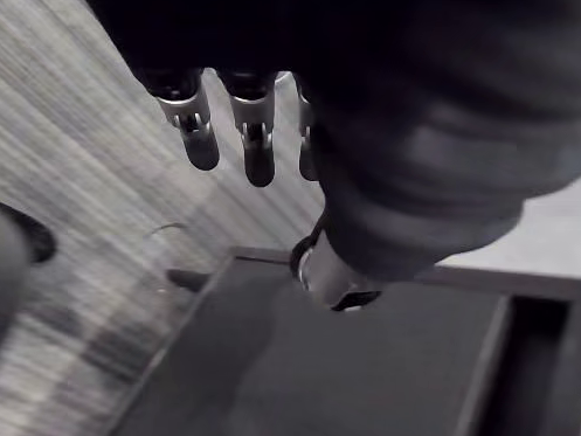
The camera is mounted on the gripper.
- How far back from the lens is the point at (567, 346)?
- 15 cm
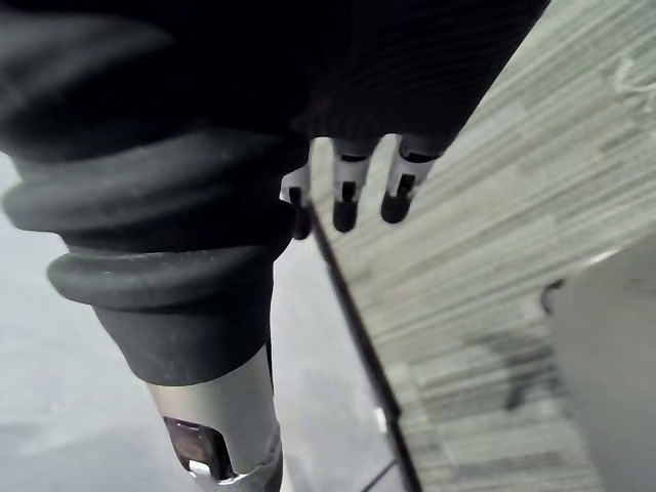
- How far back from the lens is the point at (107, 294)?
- 5 cm
